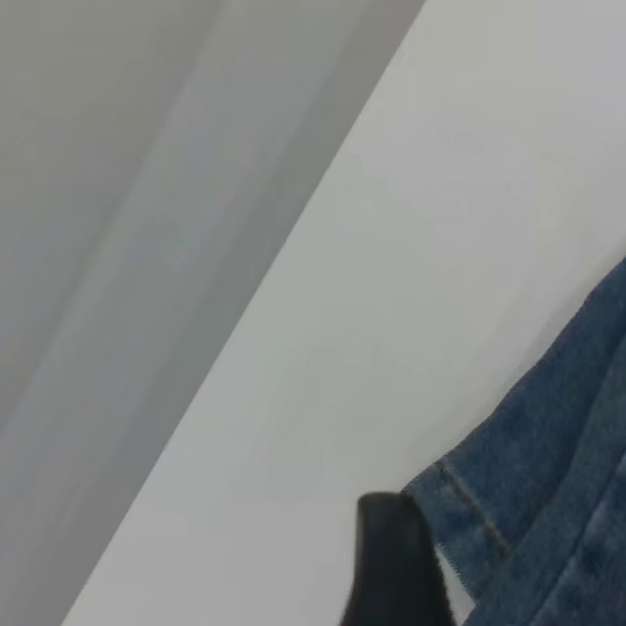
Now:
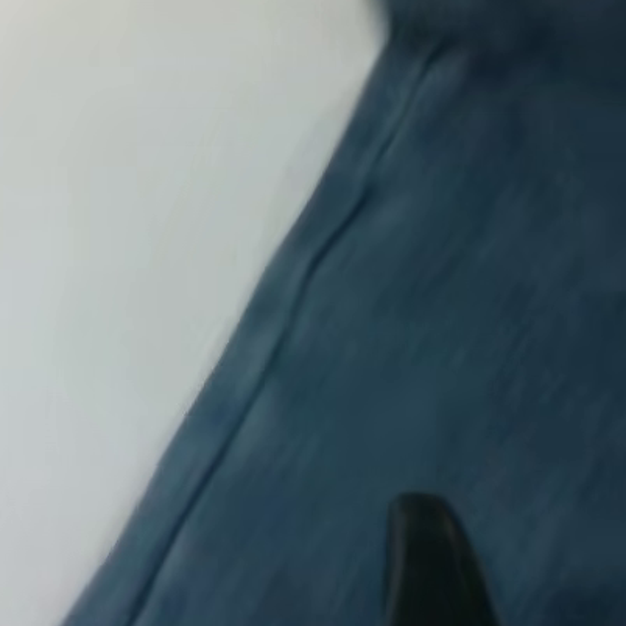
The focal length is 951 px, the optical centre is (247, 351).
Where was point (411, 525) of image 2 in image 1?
on the gripper
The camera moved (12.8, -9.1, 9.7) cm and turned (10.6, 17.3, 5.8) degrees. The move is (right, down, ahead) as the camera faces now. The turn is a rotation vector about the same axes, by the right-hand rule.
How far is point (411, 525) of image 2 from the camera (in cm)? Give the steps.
Same point in image 1: it moves with the camera, so can't triangulate
Depth by eye ≈ 11.5 cm
